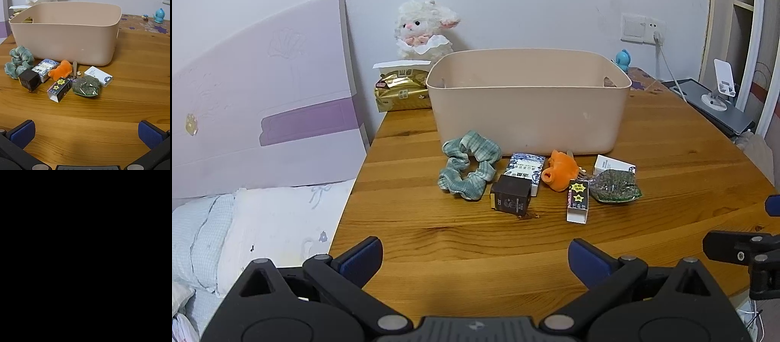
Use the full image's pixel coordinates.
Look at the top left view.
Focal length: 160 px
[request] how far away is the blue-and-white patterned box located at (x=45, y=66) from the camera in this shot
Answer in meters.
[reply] 0.387 m.
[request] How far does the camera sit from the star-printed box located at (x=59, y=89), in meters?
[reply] 0.329 m.
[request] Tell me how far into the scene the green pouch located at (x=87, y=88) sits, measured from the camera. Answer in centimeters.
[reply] 32.9 cm.
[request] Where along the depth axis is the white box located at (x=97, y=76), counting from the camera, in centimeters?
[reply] 37.2 cm.
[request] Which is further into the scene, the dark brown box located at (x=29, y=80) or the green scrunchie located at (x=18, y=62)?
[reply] The green scrunchie.
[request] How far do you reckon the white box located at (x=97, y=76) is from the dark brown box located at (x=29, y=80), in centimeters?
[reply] 15.4 cm.
